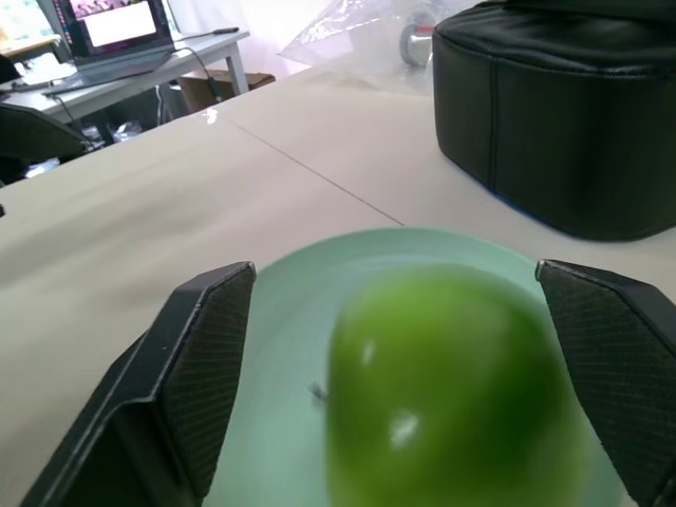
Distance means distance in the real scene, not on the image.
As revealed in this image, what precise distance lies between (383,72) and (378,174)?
257 millimetres

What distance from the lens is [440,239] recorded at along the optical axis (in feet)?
0.792

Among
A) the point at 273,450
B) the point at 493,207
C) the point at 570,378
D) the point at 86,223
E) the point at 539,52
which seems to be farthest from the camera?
the point at 86,223

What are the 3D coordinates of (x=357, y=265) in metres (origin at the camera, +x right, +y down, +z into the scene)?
(0.015, 0.007, 0.252)

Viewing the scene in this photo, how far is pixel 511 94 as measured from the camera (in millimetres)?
250

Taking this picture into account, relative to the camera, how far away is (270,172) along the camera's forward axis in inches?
16.26

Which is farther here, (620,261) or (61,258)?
(61,258)

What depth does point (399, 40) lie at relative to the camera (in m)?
0.512

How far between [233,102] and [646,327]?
640 mm

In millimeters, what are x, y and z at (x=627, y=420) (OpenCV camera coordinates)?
(49, 28, 68)

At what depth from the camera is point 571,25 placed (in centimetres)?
23.6

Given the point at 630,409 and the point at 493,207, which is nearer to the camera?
the point at 630,409

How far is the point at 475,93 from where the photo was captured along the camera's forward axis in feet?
0.928

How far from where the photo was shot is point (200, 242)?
331 millimetres

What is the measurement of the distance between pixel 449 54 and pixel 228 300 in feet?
0.929

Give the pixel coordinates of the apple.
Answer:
(455,379)

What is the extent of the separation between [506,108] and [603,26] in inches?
2.41

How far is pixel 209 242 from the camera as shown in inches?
12.93
